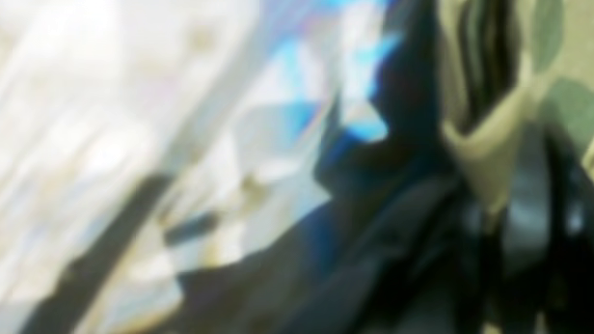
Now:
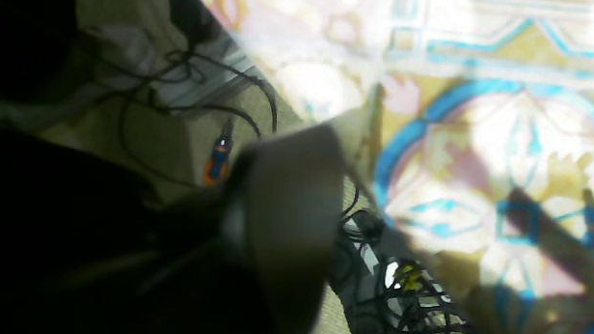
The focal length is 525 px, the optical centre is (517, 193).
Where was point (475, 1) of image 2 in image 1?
out of view
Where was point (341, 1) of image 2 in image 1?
out of view
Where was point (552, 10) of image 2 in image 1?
out of view
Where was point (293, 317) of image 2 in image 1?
on the gripper
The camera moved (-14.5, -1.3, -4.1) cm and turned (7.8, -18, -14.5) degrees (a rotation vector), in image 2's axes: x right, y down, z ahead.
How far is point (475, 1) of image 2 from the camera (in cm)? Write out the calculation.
Match in image 1: out of view, so can't triangulate
Depth by eye ≈ 16.2 cm
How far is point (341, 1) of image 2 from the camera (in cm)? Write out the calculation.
Match in image 1: out of view, so can't triangulate
Depth by eye ≈ 15.7 cm
